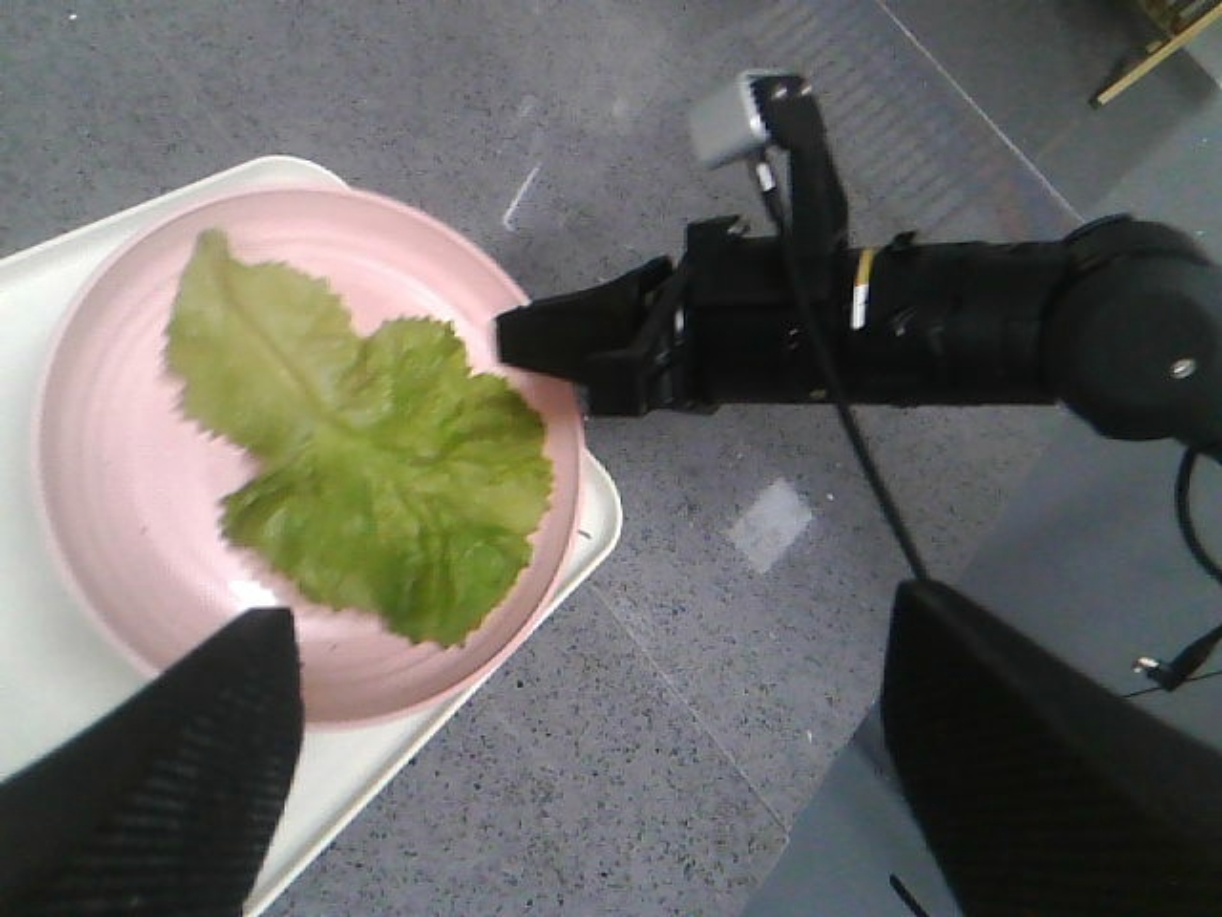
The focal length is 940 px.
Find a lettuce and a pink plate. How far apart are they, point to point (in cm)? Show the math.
Lettuce: pixel (396, 497), depth ~ 36.6 cm
Pink plate: pixel (134, 482), depth ~ 35.8 cm
Difference in the image plane ~ 9.6 cm
Depth difference = 36.6 - 35.8 = 0.8 cm
Straight-line distance = sqrt(difference in the image plane**2 + depth difference**2) = sqrt(9.6**2 + 0.8**2) = 9.6 cm
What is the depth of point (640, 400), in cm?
31.3
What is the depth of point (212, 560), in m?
0.369
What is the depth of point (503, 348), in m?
0.377
